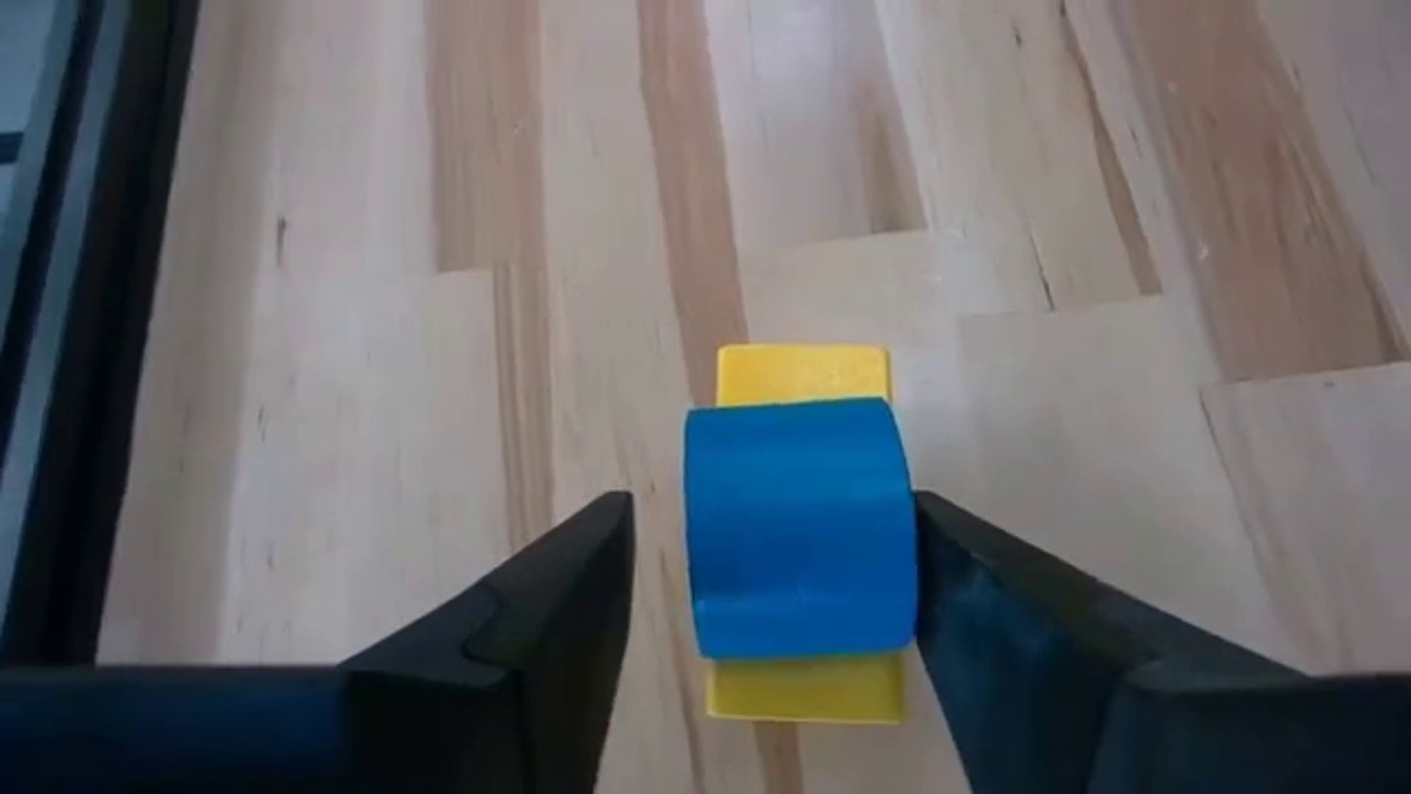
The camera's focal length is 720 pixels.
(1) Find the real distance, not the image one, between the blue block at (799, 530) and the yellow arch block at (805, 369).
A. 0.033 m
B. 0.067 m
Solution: A
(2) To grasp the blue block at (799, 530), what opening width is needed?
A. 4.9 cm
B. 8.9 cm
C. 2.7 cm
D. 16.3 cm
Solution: C
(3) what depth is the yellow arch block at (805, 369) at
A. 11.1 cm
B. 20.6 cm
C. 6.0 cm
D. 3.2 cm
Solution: A
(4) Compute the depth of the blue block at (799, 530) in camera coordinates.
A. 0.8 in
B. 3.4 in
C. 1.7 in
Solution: B
